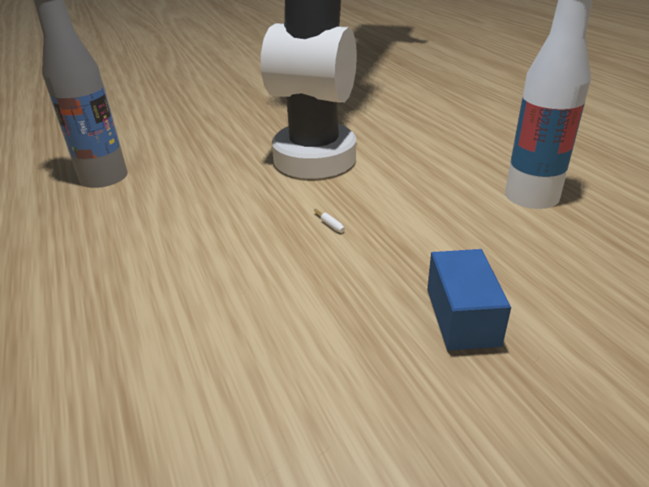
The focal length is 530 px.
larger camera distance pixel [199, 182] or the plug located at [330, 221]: pixel [199, 182]
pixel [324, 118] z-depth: 25.1 in
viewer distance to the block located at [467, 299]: 15.9 in
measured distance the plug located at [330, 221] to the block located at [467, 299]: 8.0 in
